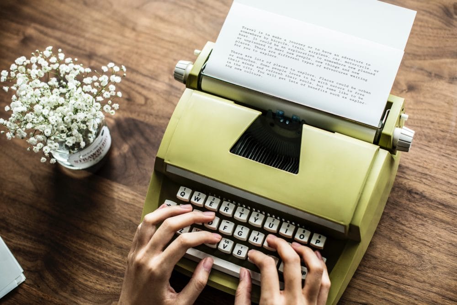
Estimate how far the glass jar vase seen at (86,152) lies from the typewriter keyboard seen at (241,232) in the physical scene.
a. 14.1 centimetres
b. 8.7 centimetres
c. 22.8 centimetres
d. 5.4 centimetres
c
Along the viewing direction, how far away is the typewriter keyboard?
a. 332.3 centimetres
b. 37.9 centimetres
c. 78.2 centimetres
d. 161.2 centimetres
c
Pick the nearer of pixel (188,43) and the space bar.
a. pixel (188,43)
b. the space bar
b
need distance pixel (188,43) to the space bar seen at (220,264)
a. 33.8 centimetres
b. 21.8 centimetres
a
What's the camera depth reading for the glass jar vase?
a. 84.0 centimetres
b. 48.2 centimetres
a
